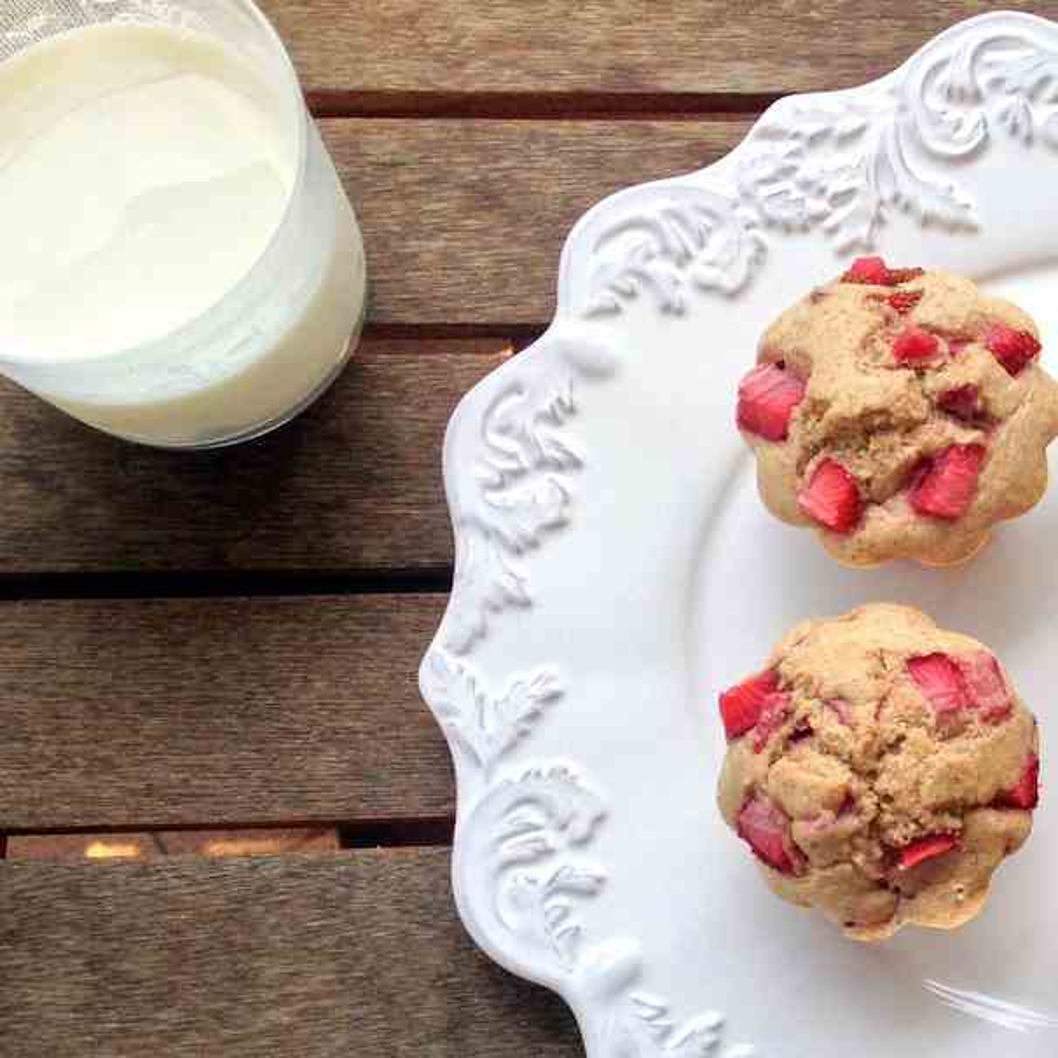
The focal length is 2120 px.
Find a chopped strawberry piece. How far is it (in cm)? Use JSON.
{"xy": [948, 482], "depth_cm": 44.9}
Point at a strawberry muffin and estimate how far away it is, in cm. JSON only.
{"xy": [880, 769], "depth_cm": 43.8}
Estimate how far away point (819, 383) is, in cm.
45.1
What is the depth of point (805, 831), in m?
0.44
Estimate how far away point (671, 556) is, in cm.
48.0
